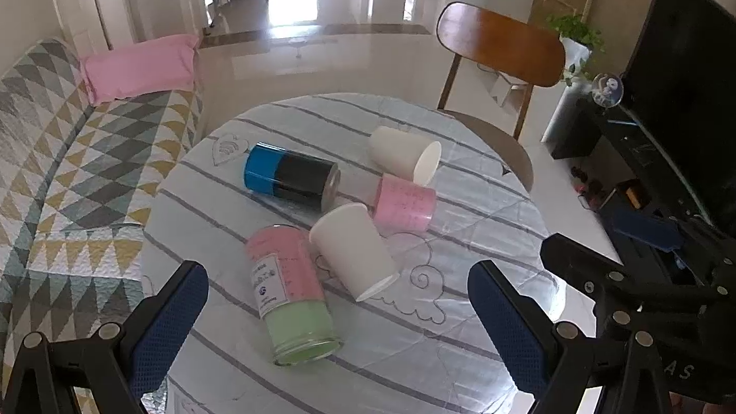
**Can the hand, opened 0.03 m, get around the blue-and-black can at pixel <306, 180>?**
no

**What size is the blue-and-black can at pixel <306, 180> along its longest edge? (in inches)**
~5 in

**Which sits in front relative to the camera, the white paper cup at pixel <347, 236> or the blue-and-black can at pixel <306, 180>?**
the white paper cup

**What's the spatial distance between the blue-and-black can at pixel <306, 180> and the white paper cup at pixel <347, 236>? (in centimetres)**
~9 cm

